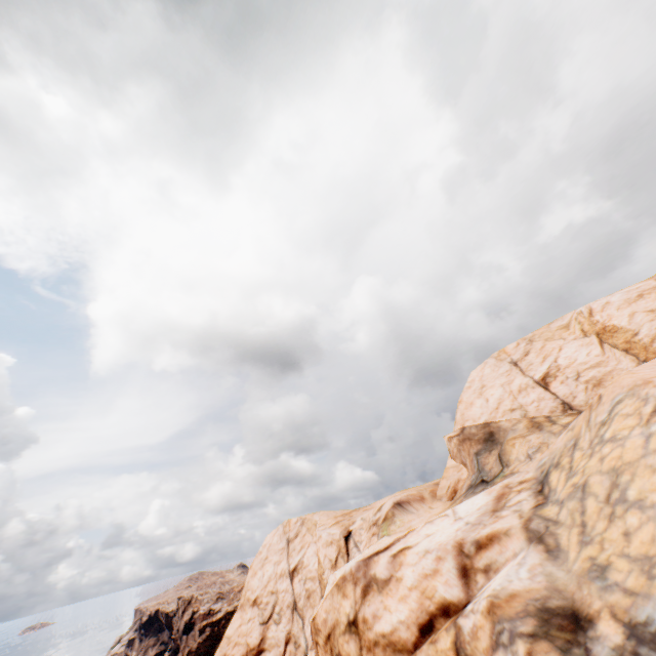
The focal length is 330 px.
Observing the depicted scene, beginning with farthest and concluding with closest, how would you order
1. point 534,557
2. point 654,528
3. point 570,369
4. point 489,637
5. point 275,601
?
1. point 275,601
2. point 570,369
3. point 534,557
4. point 489,637
5. point 654,528

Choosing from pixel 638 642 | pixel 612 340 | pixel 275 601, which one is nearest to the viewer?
pixel 638 642

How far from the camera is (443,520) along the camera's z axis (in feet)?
46.5

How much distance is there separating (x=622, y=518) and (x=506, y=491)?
17.1 ft

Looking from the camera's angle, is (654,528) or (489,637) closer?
(654,528)

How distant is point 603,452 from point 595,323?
22.9 meters

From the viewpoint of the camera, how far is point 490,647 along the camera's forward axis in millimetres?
9289

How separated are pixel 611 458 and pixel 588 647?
4.90 metres

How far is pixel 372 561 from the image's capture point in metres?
14.1

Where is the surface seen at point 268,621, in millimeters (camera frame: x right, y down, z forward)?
(-7495, 36708, 41000)

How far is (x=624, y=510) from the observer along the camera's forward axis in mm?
8930

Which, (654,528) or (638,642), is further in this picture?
(654,528)

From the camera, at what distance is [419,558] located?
42.7 ft

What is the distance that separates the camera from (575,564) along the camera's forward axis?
9.40 metres

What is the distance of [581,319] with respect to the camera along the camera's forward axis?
2995cm

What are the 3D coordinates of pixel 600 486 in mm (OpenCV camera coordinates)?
(8271, 4813, 9969)

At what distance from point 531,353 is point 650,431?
93.3 feet

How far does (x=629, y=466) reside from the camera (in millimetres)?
9398

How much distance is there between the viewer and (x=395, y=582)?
518 inches

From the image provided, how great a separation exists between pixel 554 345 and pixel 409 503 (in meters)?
21.3

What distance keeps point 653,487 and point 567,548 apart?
3.13 meters

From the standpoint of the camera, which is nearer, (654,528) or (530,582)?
(654,528)

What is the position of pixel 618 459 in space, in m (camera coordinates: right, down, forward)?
(8.69, 3.94, 9.81)
